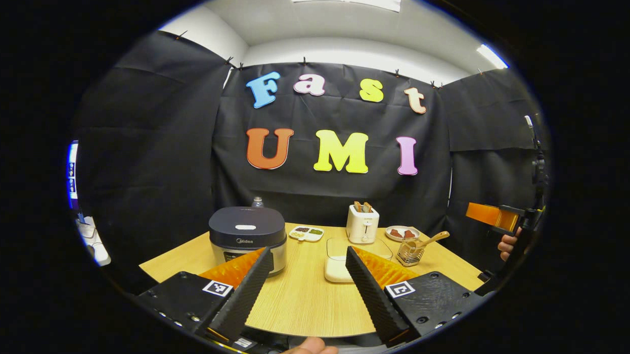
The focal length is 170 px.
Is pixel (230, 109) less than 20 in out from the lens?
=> Nope
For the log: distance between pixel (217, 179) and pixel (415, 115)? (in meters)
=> My estimate is 1.436 m.
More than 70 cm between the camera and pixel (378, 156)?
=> Yep
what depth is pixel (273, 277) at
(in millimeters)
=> 369 mm from the camera.
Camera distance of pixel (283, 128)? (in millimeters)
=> It's roughly 969 mm from the lens.
